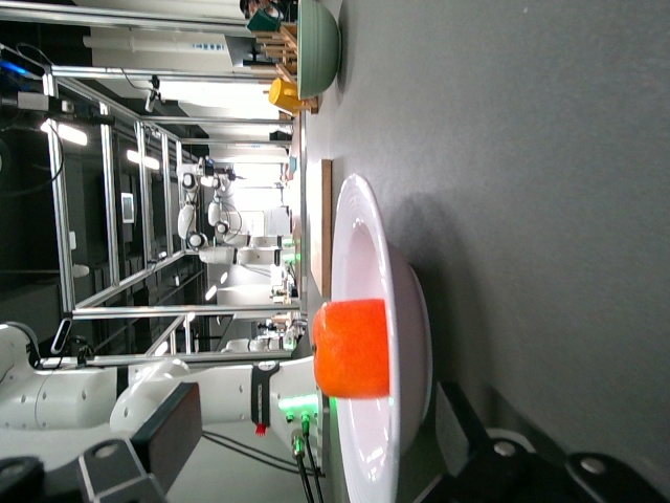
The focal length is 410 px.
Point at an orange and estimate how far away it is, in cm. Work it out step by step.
Pixel: (350, 332)
Edge pixels: (349, 301), (352, 397)
Apparent span = √((352 - 349)² + (397 - 301)²) = 96 px
Physical span ≈ 5.8 cm
Distance from the camera = focal length × physical span / apparent span = 410 × 5.8 / 96 = 24.8 cm
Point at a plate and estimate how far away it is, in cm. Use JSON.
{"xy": [378, 427], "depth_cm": 27.2}
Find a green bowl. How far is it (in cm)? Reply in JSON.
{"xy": [317, 25], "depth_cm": 52.4}
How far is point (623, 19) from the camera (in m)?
0.095
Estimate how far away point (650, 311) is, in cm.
8.8
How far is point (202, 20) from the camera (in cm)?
134.2
